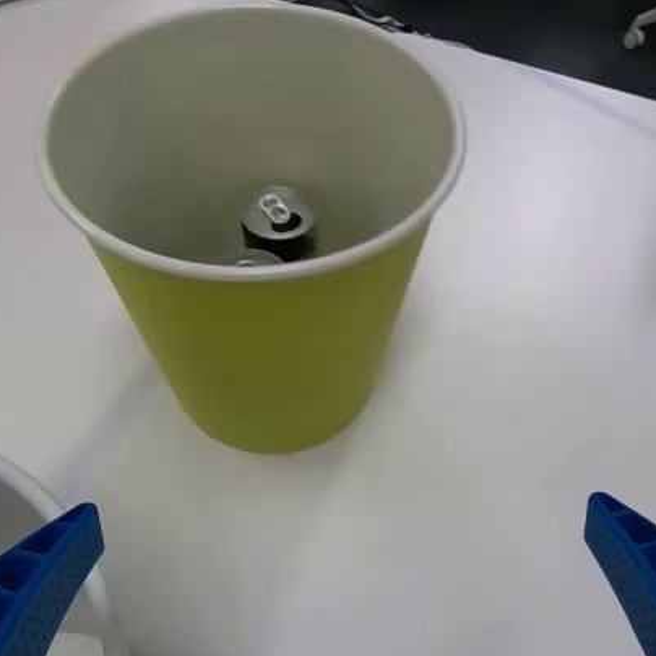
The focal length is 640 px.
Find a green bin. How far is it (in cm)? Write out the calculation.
Pixel: (271, 335)
Edges: (122, 302), (450, 98)
Apparent span = sqrt((450 - 122)^2 + (302 - 98)^2) = 386 px
Real span: about 19.7 cm
Distance = focal length * real span / apparent span = 640 * 19.7 / 386 = 32.7 cm
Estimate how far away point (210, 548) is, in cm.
41.9
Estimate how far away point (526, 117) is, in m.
0.690
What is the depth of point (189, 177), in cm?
42.8
